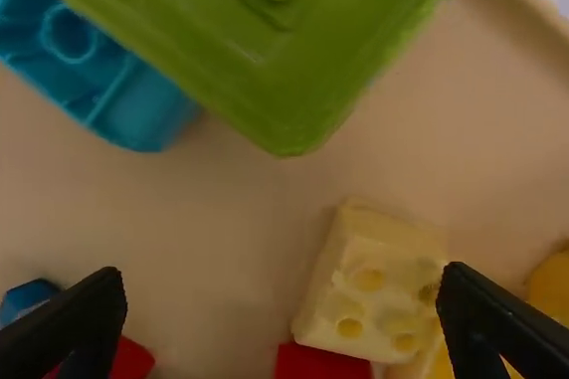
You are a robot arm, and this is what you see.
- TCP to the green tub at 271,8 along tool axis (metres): 0.019
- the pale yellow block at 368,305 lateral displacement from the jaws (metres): 0.025 right
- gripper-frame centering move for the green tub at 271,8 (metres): 0.003 left; 0.062 up
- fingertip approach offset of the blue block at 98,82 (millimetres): 23
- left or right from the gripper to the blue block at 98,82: left
